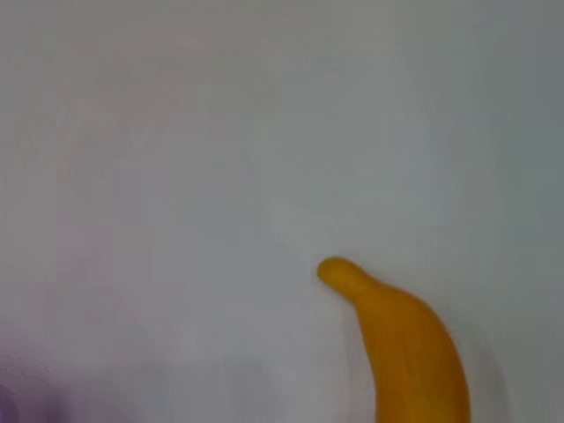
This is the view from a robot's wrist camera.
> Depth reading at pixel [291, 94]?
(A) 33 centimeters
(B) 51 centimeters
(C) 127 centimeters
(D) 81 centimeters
(A) 33 centimeters
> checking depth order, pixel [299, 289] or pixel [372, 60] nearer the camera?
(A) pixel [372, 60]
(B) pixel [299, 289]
(B) pixel [299, 289]
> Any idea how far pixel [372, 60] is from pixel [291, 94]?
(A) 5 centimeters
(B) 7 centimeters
(A) 5 centimeters
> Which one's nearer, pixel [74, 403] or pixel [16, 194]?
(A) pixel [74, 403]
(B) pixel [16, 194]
(A) pixel [74, 403]
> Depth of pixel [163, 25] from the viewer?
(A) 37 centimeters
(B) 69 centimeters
(A) 37 centimeters
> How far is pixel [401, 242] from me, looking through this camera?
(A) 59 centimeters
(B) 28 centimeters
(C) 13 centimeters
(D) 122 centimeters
(B) 28 centimeters
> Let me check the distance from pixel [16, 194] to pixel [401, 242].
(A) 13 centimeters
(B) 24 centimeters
(B) 24 centimeters
